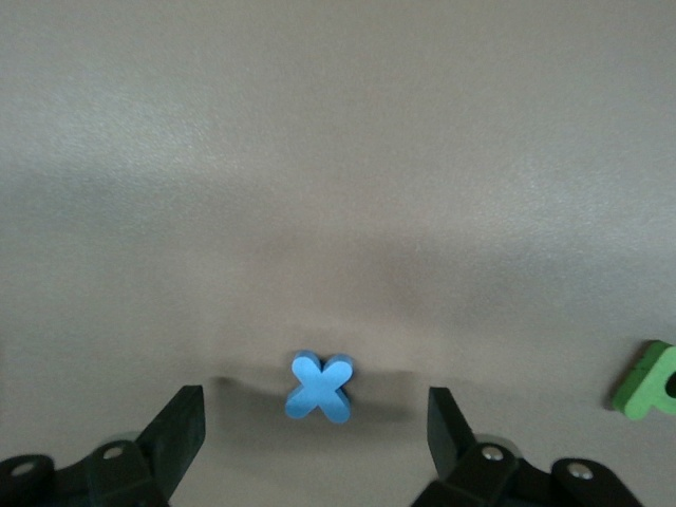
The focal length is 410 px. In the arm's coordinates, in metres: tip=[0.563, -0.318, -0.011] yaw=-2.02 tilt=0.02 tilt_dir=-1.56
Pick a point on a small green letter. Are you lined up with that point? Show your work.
Small green letter: pixel (649, 386)
Spot straight below the gripper: (315, 412)
Error right in the picture: about 0.125 m
Error up in the picture: about 0.013 m
Picture right, in the arm's axes = (cos(yaw), sin(yaw)) = (cos(-2.02), sin(-2.02)) = (-0.434, -0.901)
Picture up, in the arm's axes = (-sin(yaw), cos(yaw)) = (0.901, -0.434)
Move = error right * picture right + error up * picture up = 0.125 * (-0.434, -0.901) + 0.013 * (0.901, -0.434) = (-0.043, -0.118) m
Target = tip + move = (0.563, -0.318) + (-0.043, -0.118) = (0.520, -0.436) m
Distance to move = sqrt((-0.043)^2 + (-0.118)^2) = 0.126 m
Lined up (within 0.02 m)? 0.126 >= 0.02, so no
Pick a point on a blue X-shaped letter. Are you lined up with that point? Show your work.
Blue X-shaped letter: pixel (320, 386)
Spot straight below the gripper: (315, 412)
Error right in the picture: about 0.002 m
Error up in the picture: about 0.017 m
Picture right, in the arm's axes = (cos(yaw), sin(yaw)) = (cos(-2.02), sin(-2.02)) = (-0.434, -0.901)
Picture up, in the arm's axes = (-sin(yaw), cos(yaw)) = (0.901, -0.434)
Move = error right * picture right + error up * picture up = 0.002 * (-0.434, -0.901) + 0.017 * (0.901, -0.434) = (0.014, -0.009) m
Target = tip + move = (0.563, -0.318) + (0.014, -0.009) = (0.577, -0.327) m
Distance to move = sqrt(0.014^2 + (-0.009)^2) = 0.017 m
Lined up (within 0.02 m)? 0.017 < 0.02, so yes
